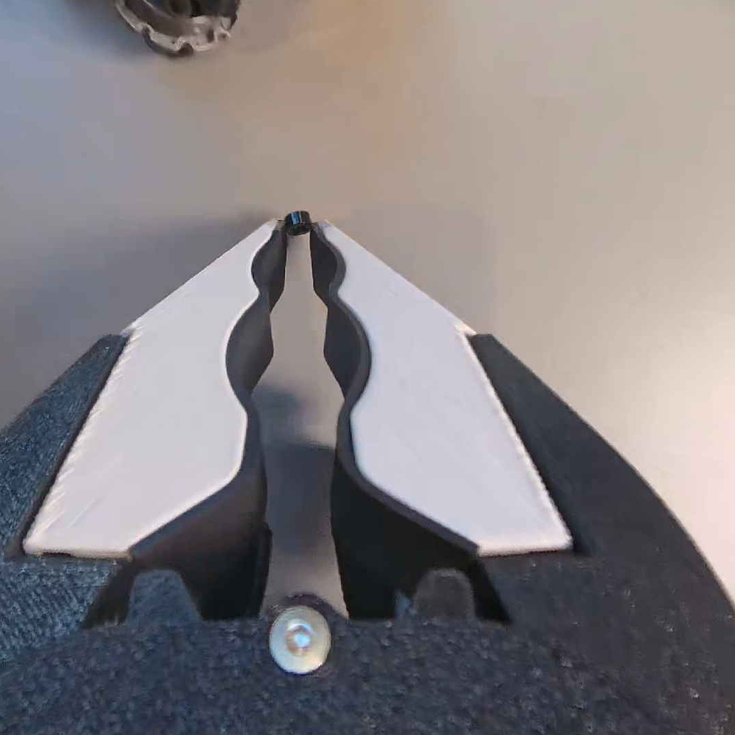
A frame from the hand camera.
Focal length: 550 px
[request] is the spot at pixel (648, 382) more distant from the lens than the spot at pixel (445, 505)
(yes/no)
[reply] yes
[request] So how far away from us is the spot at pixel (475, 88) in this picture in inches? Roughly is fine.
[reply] around 6 inches
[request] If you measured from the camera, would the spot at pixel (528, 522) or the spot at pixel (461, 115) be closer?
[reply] the spot at pixel (528, 522)
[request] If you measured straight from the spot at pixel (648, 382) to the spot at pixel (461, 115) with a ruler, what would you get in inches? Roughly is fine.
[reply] around 4 inches
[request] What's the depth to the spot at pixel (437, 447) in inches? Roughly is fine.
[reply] around 3 inches
